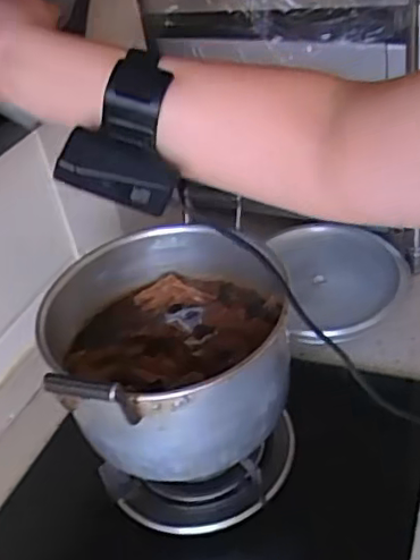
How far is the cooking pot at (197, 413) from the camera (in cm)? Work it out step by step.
Endpoints: (162, 226), (162, 483)
True size ≈ 24.5 cm
Size in pixels = 483 - 226 = 257 px
Focal length ≈ 670 px
Depth = focal length × true size / size in pixels = 670 × 24.5 / 257 = 63.9 cm
